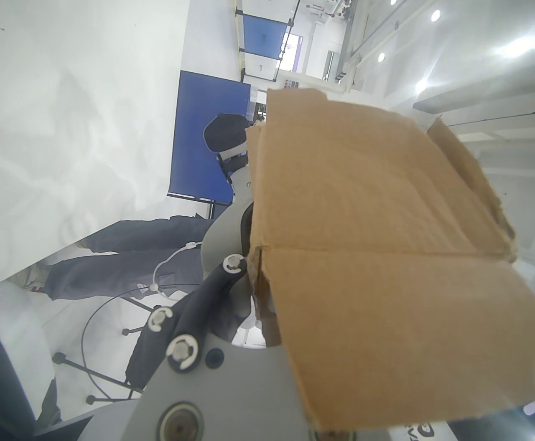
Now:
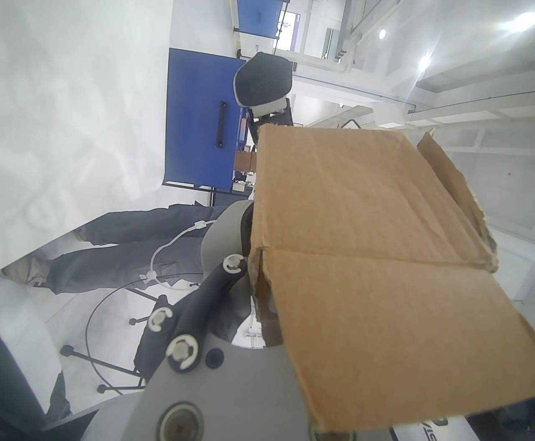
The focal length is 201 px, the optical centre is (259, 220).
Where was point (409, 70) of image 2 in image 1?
[407, 92]
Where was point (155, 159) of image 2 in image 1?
[161, 172]
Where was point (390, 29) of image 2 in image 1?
[389, 53]
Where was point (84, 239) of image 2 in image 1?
[84, 246]
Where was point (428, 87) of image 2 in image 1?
[425, 108]
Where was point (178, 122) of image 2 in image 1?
[183, 138]
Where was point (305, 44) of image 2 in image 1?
[307, 65]
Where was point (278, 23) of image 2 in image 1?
[282, 44]
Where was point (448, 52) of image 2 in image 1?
[444, 75]
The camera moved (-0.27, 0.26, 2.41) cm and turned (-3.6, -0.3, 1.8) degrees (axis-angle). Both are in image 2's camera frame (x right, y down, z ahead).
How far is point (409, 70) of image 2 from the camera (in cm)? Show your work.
Match in image 1: (407, 92)
Lens distortion: too large to triangulate
Estimated depth ≈ 426.6 cm
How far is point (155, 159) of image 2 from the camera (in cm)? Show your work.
Match in image 1: (161, 172)
Lens distortion: small
With the camera's turn undone = (161, 172) rotated by (3.6, 0.3, -1.8) degrees = (159, 162)
Parallax in x = 159 - 155 = 4 px, too small to triangulate
Estimated depth ≈ 50.2 cm
